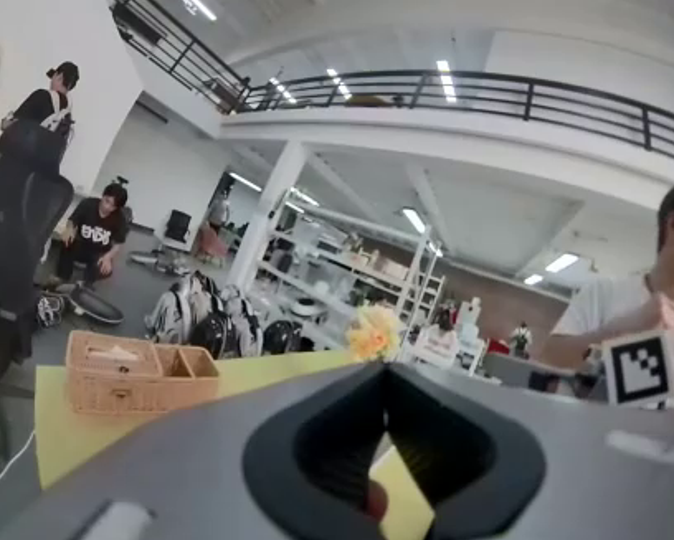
The extra depth of the spot at pixel column 199, row 139 over the spot at pixel column 280, row 294 is 1.41 metres.
Seen from the camera, the spot at pixel column 289, row 136 lies at a depth of 3.22 metres.
The distance between the lens and the spot at pixel column 161, row 279 is 3.27 metres.
The scene depth at the spot at pixel column 261, row 182 is 6.42 metres.
